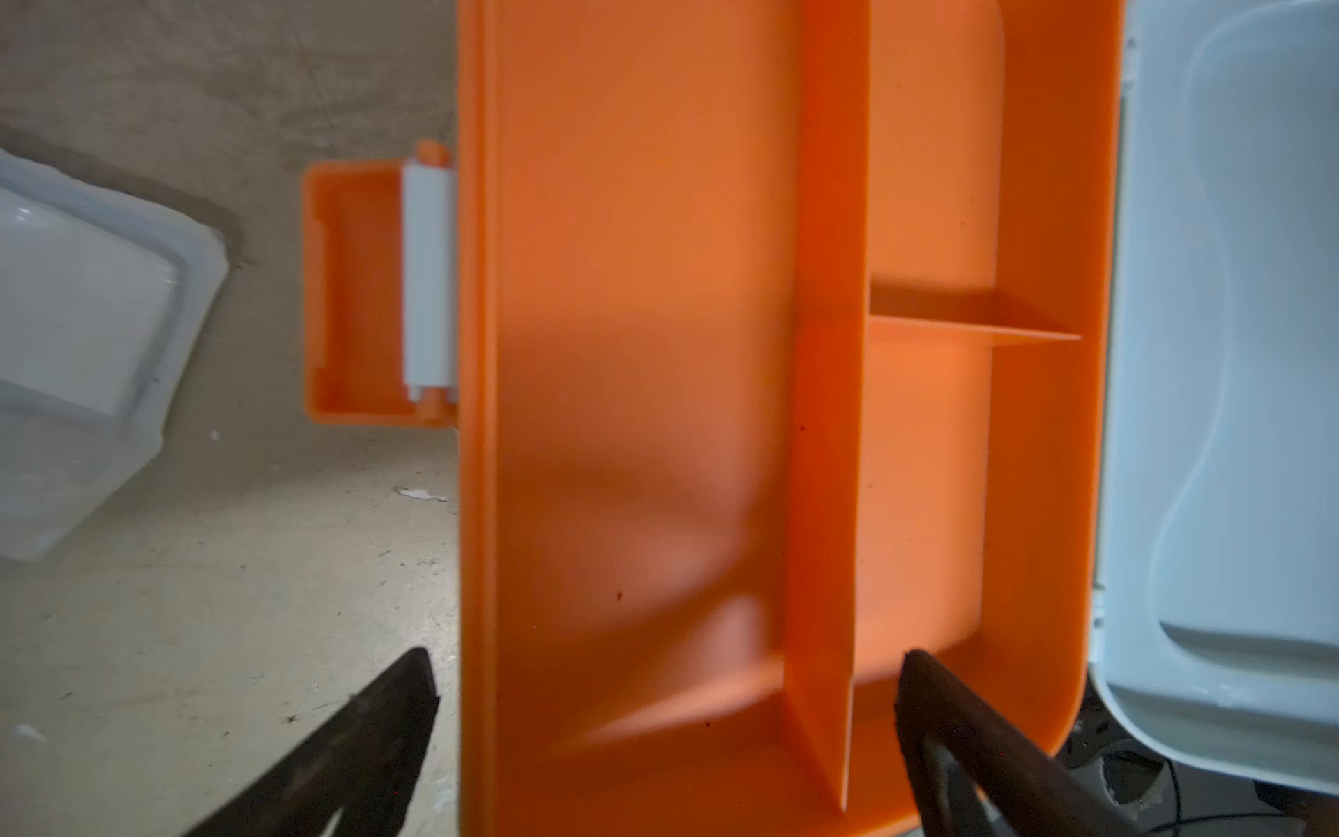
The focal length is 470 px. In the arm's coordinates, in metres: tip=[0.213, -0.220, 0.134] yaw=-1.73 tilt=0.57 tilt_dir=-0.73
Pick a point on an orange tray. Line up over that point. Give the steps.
Orange tray: pixel (788, 204)
Going straight down, the gripper lands at: (577, 535)
Gap right in the picture ≈ 0.029 m
Gap up in the picture ≈ 0.095 m
Picture right, in the arm's axes = (cos(yaw), sin(yaw)) = (cos(-1.73), sin(-1.73)) = (-0.159, -0.987)
Picture up, in the arm's axes = (-sin(yaw), cos(yaw)) = (0.987, -0.159)
Move = gap right × picture right + gap up × picture up = 0.029 × (-0.159, -0.987) + 0.095 × (0.987, -0.159) = (0.089, -0.044) m
New position = tip + move = (0.213, -0.220) + (0.089, -0.044) = (0.302, -0.264) m
Distance to move = √(0.089² + (-0.044)²) = 0.099 m
Already lined up (within 0.02 m)? 0.099 ≥ 0.02, so no
